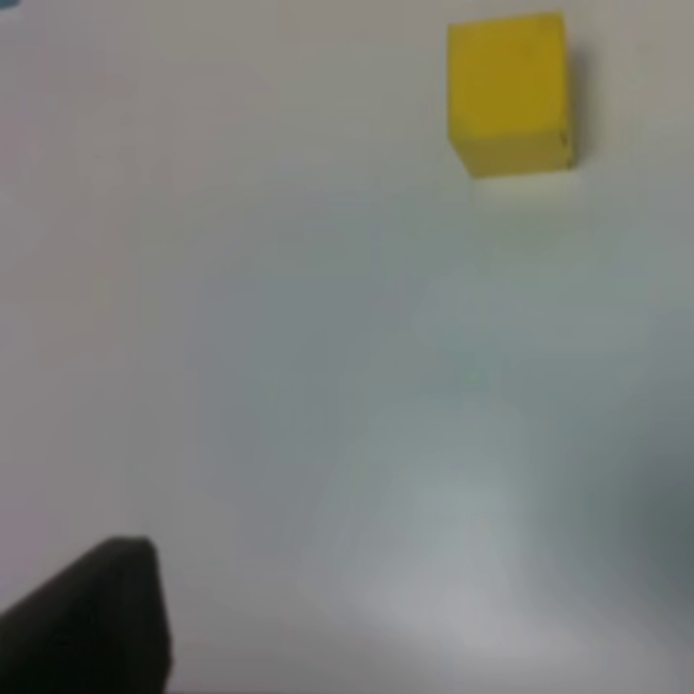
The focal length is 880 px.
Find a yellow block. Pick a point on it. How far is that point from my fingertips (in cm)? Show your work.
Where the fingertips would meet: pixel (483, 567), depth: about 12.0 cm
Yellow block: pixel (509, 94), depth: about 28.2 cm
Forward = object depth - fingertip depth = 28.2 - 12.0 = 16.2 cm
Right of the fingertips: about 1.2 cm
Down from the fingertips: about -11.1 cm
Total distance = sqrt(forward^2 + right^2 + down^2) = sqrt(16.2^2 + 1.2^2 + (-11.1)^2) = 19.7 cm
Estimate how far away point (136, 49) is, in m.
0.367
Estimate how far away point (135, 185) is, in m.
0.354
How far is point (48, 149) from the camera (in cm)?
36.4
